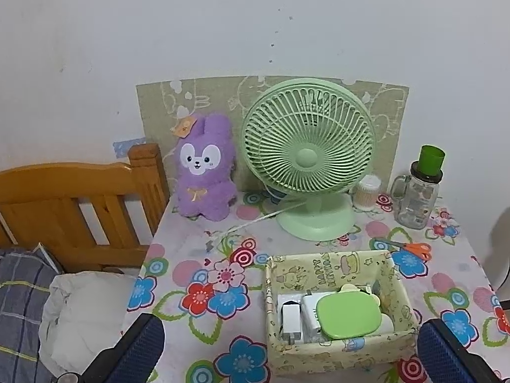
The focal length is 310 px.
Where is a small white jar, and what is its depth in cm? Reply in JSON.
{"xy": [366, 192], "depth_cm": 67.0}
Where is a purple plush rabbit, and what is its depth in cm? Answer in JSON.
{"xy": [203, 169], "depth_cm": 60.1}
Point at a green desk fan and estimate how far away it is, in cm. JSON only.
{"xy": [309, 159], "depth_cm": 45.3}
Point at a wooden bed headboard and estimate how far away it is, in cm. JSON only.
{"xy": [56, 203], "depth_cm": 69.7}
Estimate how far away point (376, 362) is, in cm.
40.2
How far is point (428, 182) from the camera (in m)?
0.575
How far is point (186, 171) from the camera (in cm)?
60.6
